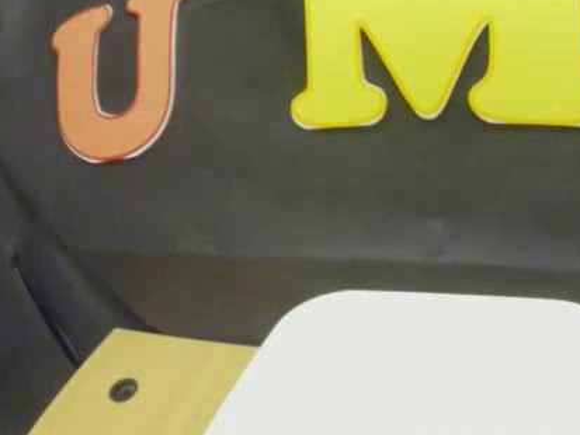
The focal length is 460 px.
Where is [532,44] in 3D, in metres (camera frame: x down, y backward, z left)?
(-0.200, -0.358, -0.209)

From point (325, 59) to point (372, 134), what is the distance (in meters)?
0.110

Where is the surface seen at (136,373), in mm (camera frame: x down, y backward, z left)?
(259, -659, 268)

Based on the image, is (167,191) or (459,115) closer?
(459,115)

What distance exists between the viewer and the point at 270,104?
0.513 metres

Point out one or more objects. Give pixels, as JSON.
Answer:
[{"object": "white desktop bin", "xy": [433, 423]}]

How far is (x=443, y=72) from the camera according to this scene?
0.410 metres

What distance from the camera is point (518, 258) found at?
0.435 metres

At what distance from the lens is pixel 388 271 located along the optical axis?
0.517 meters

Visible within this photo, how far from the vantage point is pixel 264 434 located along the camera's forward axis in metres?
0.187

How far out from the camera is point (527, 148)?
396mm

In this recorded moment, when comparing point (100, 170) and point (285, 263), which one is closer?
point (285, 263)

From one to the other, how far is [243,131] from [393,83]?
0.190 meters

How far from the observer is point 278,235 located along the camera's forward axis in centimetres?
56.7

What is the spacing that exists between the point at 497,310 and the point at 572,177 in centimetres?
25.3

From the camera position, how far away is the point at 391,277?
517mm

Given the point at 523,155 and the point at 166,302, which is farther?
the point at 166,302

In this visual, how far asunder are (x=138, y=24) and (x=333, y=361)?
577 millimetres
